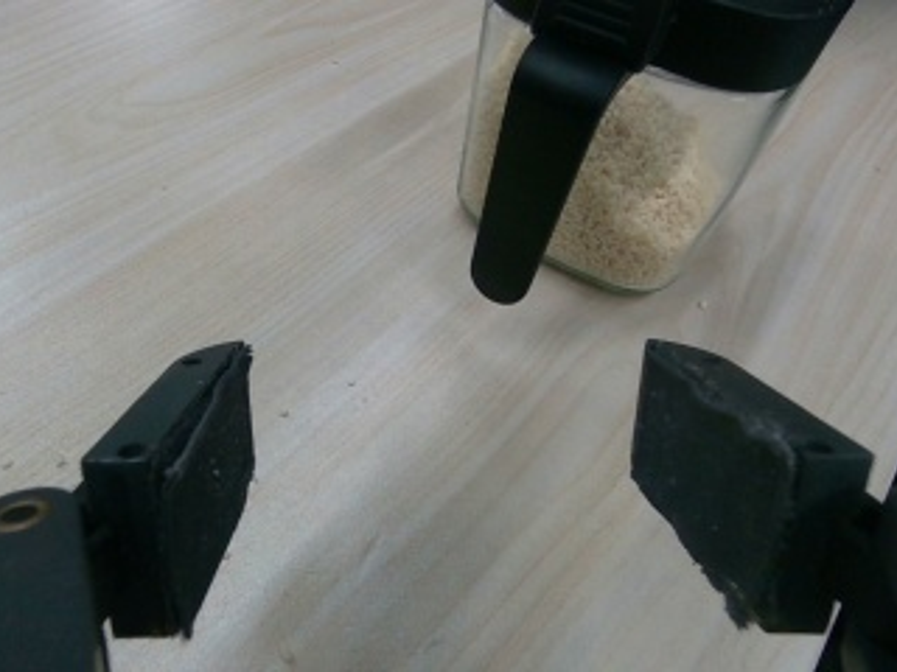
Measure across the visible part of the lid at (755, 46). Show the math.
Real size ≈ 3.1 cm
Opposite edges: (662, 46), (822, 46)
Size in the image = 822 − 662 = 160 px
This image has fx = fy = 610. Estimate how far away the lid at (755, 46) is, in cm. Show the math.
Depth = focal length × real size / size in the image = 610 × 3.1 / 160 = 11.8 cm
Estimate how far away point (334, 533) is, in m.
0.133
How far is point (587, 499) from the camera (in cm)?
14.0
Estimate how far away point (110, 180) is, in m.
0.196
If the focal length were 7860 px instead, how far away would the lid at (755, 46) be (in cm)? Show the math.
Depth = focal length × real size / size in the image = 7860 × 3.1 / 160 = 152.3 cm
